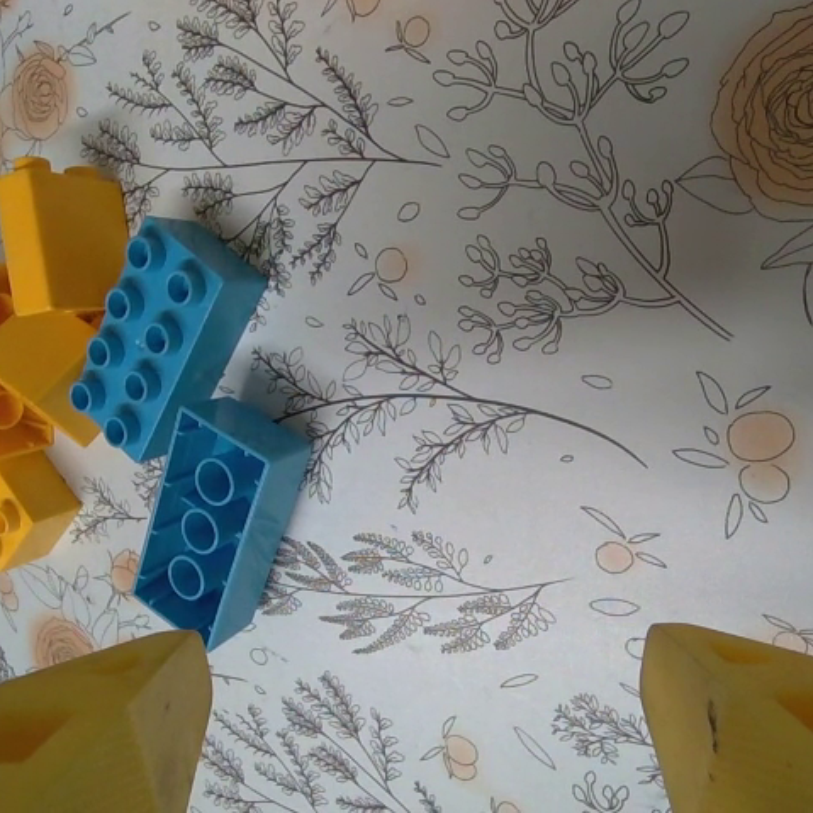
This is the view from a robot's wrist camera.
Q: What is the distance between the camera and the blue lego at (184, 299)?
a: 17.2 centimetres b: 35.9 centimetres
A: a
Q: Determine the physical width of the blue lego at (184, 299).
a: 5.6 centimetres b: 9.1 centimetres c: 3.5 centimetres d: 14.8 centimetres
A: c
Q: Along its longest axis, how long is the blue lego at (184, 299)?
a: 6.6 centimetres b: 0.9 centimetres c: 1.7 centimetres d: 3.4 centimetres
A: a
